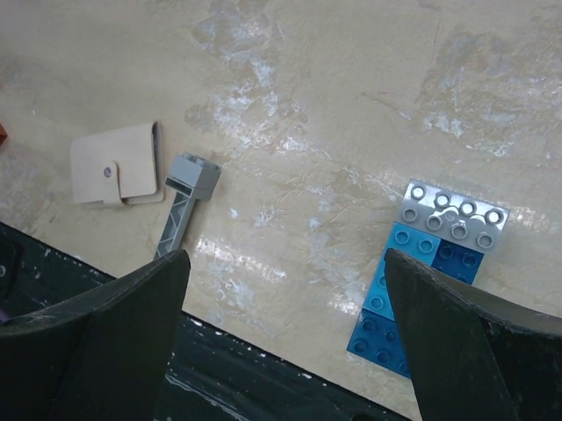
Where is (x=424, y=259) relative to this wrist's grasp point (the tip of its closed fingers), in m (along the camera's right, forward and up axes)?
(0.092, 0.078, -0.011)

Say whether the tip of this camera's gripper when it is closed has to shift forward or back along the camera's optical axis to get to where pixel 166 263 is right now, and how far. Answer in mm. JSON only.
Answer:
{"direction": "back", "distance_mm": 26}

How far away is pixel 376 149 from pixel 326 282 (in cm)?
11.7

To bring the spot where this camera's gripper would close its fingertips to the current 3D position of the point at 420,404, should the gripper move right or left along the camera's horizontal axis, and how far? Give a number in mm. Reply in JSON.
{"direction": "right", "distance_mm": 44}

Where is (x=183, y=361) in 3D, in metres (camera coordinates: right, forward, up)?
(-0.100, 0.331, -0.141)

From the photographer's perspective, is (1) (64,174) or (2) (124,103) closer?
(2) (124,103)

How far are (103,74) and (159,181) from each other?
0.468 feet

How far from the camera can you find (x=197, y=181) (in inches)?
11.63

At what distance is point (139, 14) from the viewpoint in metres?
0.357

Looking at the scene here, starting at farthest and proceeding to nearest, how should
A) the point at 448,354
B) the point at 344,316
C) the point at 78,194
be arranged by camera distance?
the point at 78,194 > the point at 344,316 > the point at 448,354

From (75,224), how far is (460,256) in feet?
1.269

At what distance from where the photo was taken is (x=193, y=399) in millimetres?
322

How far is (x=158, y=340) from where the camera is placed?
0.115 metres

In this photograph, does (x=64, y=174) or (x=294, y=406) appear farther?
(x=64, y=174)

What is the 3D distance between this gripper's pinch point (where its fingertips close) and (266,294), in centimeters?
16.8

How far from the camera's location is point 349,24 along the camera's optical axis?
0.934ft

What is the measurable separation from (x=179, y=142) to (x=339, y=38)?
0.176m

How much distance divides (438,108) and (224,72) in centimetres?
19.3

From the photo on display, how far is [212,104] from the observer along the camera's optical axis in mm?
327

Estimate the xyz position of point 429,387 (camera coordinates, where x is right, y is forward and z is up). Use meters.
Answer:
(0.042, 0.102, -0.051)

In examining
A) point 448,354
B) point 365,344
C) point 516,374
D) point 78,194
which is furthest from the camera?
point 78,194

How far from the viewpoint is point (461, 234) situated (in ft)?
0.720

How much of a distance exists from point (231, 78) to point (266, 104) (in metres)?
0.046

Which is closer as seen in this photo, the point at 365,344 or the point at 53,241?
the point at 365,344

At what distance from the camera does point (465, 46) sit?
256mm

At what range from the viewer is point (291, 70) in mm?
301

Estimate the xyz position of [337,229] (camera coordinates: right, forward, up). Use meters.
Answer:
(0.041, 0.287, -0.011)
